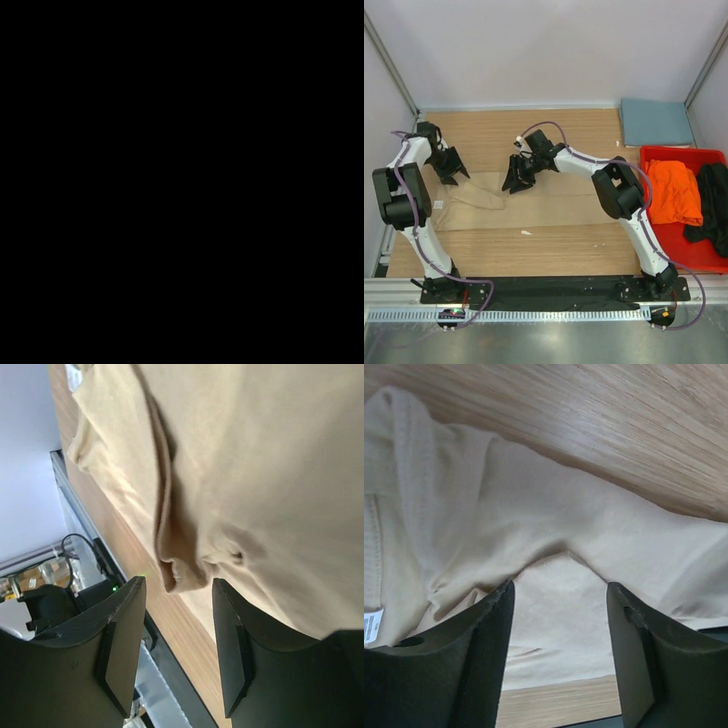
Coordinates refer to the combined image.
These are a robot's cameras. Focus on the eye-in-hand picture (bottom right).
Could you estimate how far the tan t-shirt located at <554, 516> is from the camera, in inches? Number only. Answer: 5.9
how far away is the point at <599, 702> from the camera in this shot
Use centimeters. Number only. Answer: 41.5
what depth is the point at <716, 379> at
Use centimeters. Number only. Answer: 13.8
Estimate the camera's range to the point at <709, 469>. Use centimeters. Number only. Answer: 17.7
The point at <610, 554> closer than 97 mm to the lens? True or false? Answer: False
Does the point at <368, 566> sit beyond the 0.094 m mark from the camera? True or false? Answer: True
